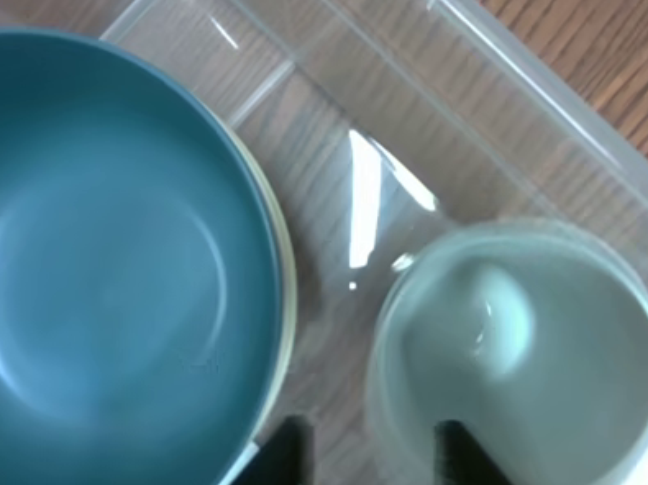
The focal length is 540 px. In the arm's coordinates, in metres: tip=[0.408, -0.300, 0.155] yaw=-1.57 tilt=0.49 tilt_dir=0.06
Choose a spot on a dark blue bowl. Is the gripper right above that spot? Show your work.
Dark blue bowl: at (69, 325)
Where the gripper would land: (384, 333)
Error right in the picture ≈ -0.135 m
Error up in the picture ≈ 0.004 m
Picture right, in the arm's axes = (cos(yaw), sin(yaw)) = (cos(-1.57), sin(-1.57)) = (0.001, -1.000)
Picture up, in the arm's axes = (-sin(yaw), cos(yaw)) = (1.000, 0.001)
Move = error right × picture right + error up × picture up = -0.135 × (0.001, -1.000) + 0.004 × (1.000, 0.001) = (0.004, 0.135) m
Goal = tip + move = (0.408, -0.300) + (0.004, 0.135) = (0.412, -0.165) m
Length of the move = √(0.004² + 0.135²) = 0.135 m
Lined up (within 0.02 m)? 0.135 ≥ 0.02, so no
